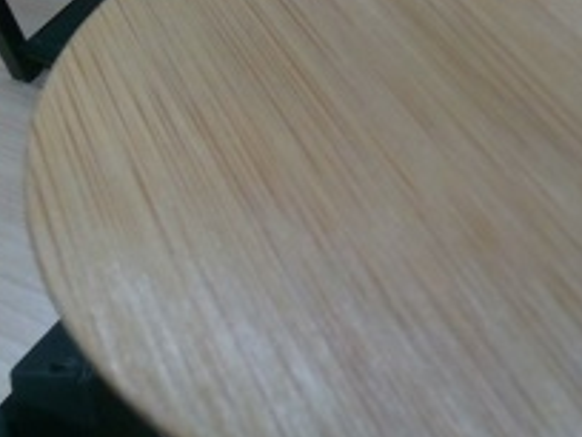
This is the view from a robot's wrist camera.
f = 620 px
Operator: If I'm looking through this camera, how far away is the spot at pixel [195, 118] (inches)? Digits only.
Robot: 2.9
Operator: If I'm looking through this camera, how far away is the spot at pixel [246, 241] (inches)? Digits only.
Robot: 2.5
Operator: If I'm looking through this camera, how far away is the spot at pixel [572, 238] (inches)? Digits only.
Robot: 2.4
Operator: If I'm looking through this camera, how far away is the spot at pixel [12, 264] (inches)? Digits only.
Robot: 9.3
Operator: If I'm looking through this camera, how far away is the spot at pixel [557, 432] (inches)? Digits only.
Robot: 2.0
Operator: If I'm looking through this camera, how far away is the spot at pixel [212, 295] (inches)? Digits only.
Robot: 2.4
